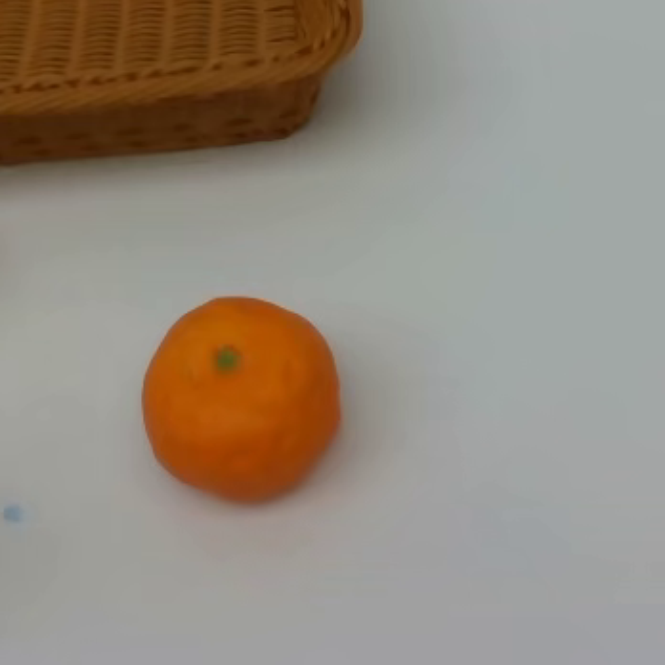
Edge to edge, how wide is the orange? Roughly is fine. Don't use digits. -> Seven centimetres
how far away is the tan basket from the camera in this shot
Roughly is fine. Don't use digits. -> Sixty-two centimetres
